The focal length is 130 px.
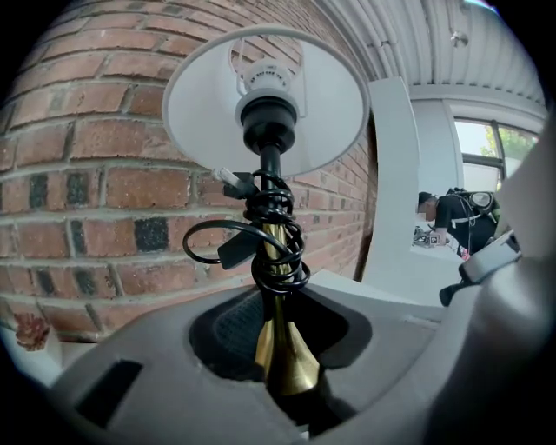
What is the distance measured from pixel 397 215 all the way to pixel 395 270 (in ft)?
1.109

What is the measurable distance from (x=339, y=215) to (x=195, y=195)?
1.511 ft

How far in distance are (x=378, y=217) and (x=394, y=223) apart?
0.105 meters

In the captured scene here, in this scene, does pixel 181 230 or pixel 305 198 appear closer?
pixel 181 230

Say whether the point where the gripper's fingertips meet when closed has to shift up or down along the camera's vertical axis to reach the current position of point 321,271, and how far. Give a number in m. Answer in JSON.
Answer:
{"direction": "down", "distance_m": 0.115}

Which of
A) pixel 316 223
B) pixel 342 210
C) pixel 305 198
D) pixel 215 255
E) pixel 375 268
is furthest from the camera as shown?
pixel 375 268

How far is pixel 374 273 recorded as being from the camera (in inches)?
27.82

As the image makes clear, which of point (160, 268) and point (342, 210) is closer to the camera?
point (160, 268)

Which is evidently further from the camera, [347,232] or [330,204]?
[347,232]

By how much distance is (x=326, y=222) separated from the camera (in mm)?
400

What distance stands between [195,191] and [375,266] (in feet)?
3.189

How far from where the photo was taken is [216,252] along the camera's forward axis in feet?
0.614

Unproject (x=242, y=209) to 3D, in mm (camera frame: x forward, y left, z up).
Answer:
(208, 57, 18)

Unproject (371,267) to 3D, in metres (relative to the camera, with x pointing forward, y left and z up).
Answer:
(0.722, -0.603, -0.299)

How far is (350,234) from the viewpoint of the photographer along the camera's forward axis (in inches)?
23.43

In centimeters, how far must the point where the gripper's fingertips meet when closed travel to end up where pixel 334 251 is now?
43.0

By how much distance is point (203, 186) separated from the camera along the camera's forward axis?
6.37 inches

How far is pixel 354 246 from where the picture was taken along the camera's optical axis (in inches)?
26.60

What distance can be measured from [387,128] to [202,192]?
3.393 ft

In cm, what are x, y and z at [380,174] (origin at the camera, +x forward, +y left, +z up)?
(65.6, -61.7, 28.5)

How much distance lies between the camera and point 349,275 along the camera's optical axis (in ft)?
2.390

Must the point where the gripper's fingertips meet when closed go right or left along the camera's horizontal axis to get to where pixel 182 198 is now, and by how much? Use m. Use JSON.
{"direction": "left", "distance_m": 0.131}

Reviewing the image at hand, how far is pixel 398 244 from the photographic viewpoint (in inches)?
23.90

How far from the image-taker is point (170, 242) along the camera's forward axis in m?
0.142

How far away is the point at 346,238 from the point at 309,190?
0.369m

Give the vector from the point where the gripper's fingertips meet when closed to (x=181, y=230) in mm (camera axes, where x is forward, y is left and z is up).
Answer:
(40, 135, 41)

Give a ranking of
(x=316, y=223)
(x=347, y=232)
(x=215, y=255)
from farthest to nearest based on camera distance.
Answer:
(x=347, y=232)
(x=316, y=223)
(x=215, y=255)
